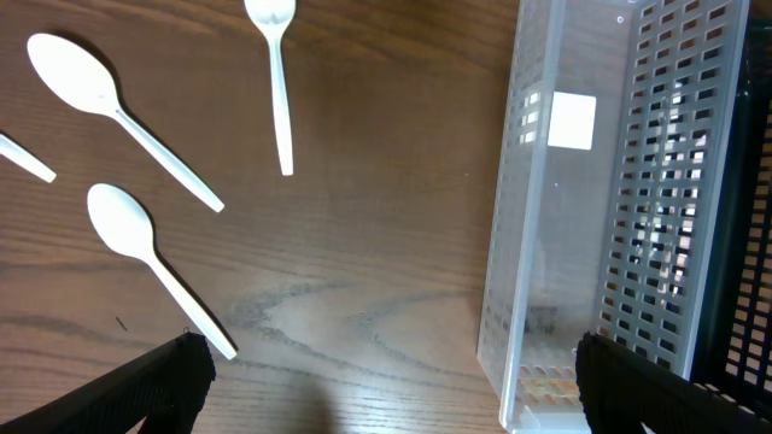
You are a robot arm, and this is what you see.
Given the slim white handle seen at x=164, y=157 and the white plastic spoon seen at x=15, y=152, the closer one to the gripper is the slim white handle.
